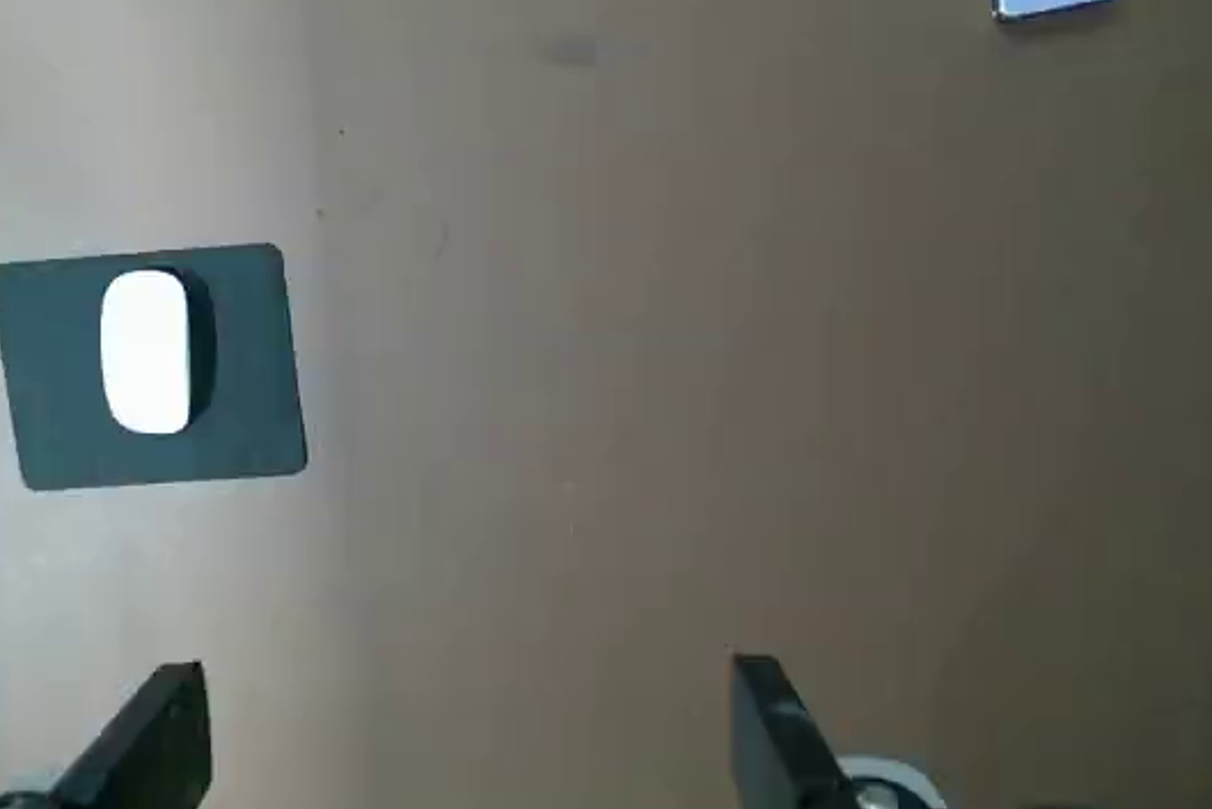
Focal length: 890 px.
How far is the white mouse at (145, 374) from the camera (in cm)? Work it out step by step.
Real size: about 11.1 cm
Endpoints: (145, 271), (145, 434)
Size in the image = 434 - 271 = 163 px
Distance from the camera = focal length * real size / size in the image = 890 * 11.1 / 163 = 60.6 cm
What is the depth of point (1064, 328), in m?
0.599
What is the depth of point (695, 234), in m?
0.595
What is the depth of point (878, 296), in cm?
59.8
